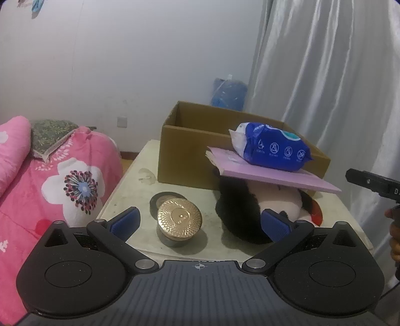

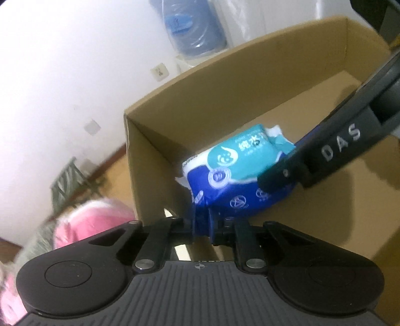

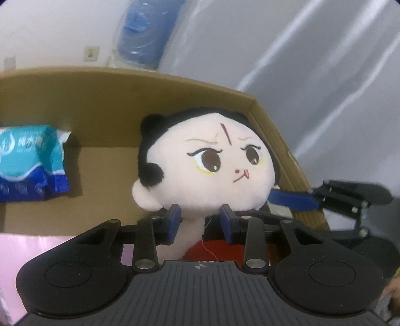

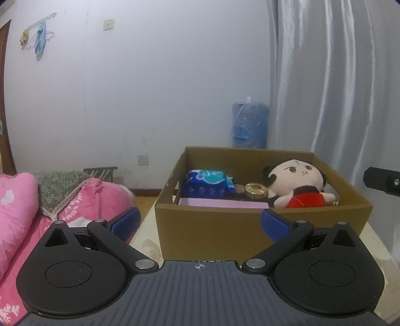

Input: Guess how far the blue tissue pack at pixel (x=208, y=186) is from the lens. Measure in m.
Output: 0.424
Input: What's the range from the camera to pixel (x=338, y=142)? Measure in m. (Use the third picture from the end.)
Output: 0.062
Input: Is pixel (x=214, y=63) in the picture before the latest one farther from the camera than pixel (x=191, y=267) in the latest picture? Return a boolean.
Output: True
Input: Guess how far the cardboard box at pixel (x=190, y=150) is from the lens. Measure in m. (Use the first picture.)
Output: 0.288
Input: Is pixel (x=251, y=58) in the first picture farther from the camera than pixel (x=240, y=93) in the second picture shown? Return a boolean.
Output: True
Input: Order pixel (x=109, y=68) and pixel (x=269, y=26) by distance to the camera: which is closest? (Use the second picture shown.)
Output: pixel (x=269, y=26)
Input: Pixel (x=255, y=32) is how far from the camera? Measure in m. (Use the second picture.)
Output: 0.452
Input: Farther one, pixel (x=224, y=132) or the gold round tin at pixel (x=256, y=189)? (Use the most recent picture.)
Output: pixel (x=224, y=132)
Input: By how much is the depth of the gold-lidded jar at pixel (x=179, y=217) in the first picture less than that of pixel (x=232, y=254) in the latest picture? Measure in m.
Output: 0.047
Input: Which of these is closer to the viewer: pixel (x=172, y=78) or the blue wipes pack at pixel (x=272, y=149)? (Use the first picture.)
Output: blue wipes pack at pixel (x=272, y=149)
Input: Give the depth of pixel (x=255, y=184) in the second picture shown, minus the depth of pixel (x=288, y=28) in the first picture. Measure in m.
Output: -0.388
